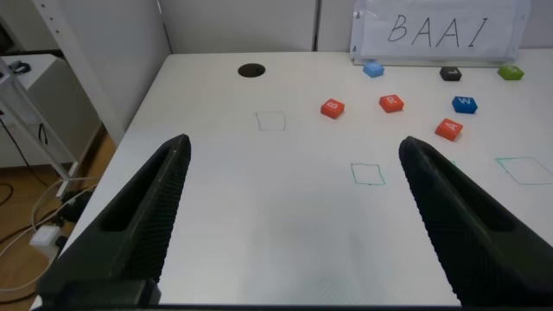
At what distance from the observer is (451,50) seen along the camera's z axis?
1.918 feet

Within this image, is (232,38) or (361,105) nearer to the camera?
(361,105)

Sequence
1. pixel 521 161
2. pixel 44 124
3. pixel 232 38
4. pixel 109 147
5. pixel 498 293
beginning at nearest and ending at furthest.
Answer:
pixel 498 293 → pixel 521 161 → pixel 232 38 → pixel 44 124 → pixel 109 147

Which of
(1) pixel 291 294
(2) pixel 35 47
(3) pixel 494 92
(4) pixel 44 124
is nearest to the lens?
(1) pixel 291 294

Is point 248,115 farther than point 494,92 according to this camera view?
No

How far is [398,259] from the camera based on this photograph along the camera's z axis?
308 mm

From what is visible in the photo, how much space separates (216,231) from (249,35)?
1.559 ft

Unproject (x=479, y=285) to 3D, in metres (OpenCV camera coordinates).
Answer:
(0.057, 0.036, 0.075)

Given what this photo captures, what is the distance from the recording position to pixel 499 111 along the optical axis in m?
0.489

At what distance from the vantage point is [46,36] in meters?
2.119

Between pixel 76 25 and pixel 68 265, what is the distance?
410 millimetres

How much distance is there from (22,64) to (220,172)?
1.246 meters

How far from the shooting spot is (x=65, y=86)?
4.023 ft

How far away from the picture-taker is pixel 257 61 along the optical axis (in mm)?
621

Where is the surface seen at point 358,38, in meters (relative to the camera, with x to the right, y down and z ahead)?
(0.183, -0.246, 0.588)

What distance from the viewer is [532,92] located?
52.5 cm

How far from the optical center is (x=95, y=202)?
367mm

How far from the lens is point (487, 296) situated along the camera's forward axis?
7.2cm

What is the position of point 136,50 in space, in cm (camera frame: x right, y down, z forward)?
(-25.3, -19.6, 52.1)

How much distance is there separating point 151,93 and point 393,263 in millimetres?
498

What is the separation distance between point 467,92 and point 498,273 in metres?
0.582

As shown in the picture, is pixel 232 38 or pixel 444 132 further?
pixel 232 38

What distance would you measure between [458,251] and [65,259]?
0.109m
